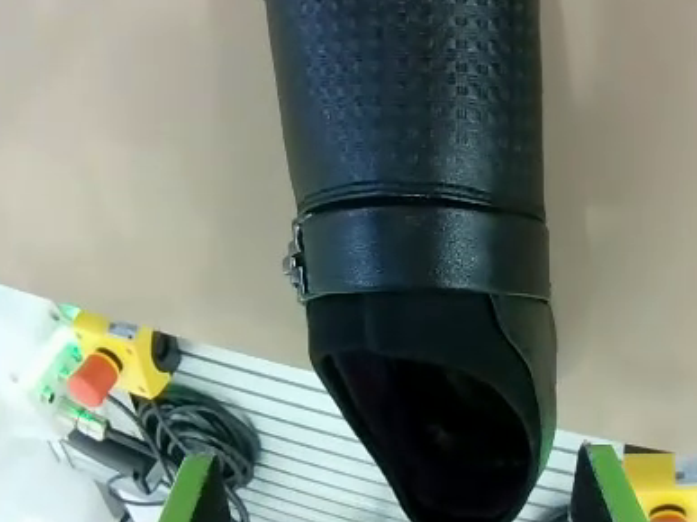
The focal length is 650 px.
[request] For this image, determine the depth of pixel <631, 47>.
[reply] 18.9 cm.
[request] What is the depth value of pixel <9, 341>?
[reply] 57.8 cm.
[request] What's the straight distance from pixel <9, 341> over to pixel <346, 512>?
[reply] 39.6 cm.
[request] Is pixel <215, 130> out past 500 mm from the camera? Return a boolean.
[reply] False
